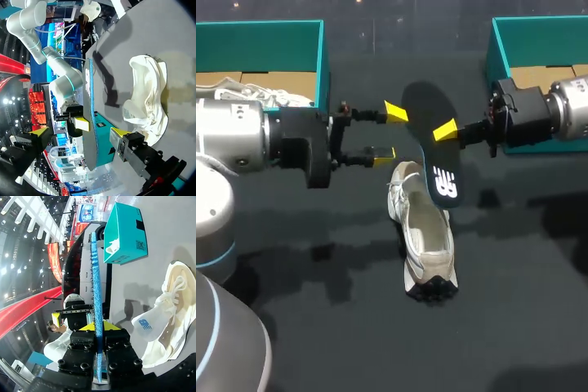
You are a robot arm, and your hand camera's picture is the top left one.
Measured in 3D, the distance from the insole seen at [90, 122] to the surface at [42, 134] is 3.9 inches.
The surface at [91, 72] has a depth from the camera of 5.7 inches.
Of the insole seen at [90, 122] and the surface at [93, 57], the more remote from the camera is the surface at [93, 57].
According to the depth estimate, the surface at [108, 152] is 18.6 inches from the camera.
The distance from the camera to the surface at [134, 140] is 2.7 inches.
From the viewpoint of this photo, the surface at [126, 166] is 14.5 inches away.
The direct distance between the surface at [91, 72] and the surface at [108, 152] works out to 20.3 inches.
